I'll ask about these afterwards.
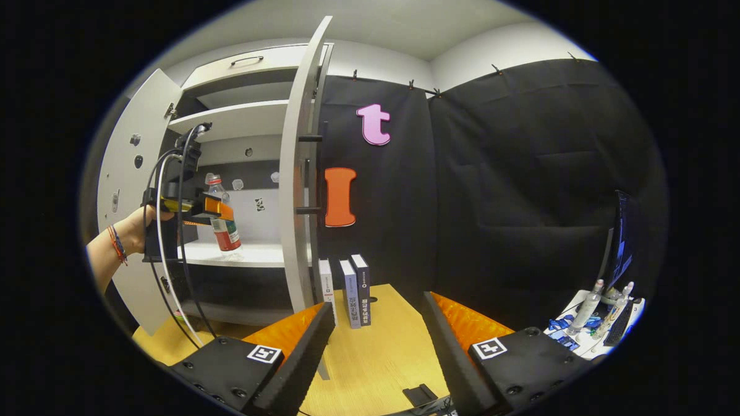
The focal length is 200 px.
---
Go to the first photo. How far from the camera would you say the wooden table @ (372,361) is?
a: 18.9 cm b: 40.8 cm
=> b
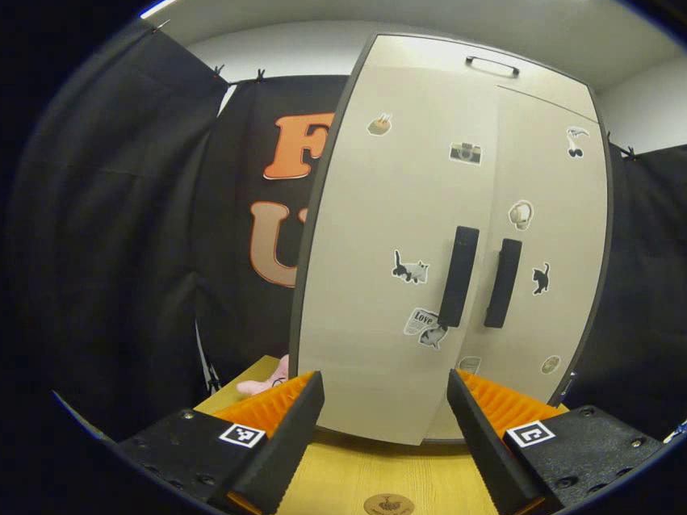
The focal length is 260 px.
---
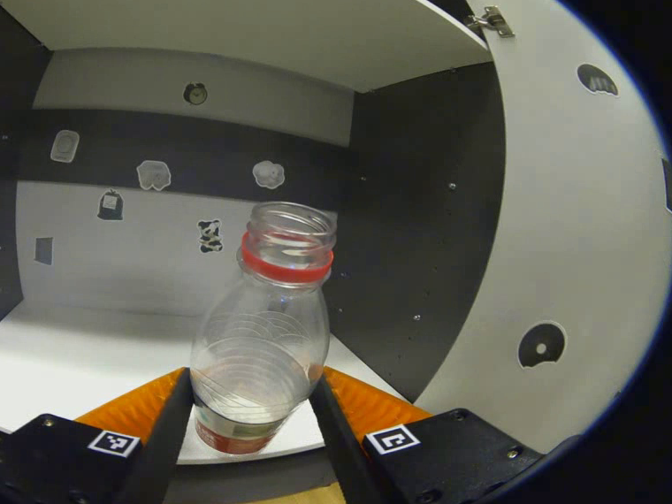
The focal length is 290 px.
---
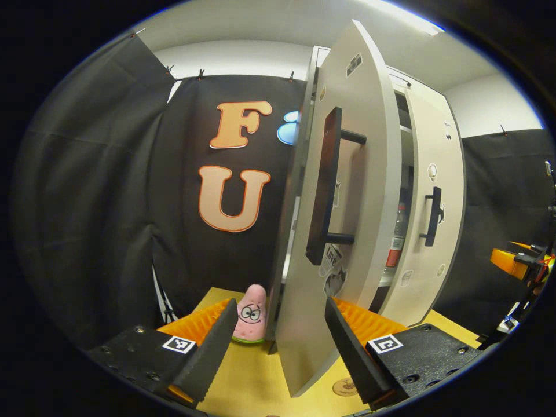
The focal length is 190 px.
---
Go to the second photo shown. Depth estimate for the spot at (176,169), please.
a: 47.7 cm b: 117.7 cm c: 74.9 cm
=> c
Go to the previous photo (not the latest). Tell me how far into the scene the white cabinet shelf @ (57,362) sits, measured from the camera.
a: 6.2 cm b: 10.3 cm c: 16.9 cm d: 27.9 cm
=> c
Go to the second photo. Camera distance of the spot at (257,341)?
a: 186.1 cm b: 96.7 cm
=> b
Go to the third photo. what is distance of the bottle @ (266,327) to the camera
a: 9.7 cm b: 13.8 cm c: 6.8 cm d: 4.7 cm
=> a
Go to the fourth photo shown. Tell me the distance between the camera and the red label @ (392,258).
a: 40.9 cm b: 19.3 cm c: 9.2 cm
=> a
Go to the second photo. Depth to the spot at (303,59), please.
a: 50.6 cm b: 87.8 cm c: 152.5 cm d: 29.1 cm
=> b
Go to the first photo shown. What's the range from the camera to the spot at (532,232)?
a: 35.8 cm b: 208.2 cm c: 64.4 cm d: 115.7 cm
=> c
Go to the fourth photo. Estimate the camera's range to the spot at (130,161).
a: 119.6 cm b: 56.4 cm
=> b
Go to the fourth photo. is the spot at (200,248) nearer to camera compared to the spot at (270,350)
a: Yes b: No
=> b
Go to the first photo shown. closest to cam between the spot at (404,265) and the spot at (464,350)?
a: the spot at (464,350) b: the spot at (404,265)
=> a
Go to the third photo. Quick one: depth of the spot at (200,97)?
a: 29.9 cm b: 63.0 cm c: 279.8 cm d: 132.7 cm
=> a
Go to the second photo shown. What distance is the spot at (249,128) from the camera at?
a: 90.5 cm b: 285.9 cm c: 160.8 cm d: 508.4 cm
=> a
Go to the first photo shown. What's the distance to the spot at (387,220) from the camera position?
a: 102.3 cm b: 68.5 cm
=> a
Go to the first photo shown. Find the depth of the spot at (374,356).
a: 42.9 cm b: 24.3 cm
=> a
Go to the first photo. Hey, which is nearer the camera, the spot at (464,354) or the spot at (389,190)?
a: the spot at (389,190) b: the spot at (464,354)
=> b
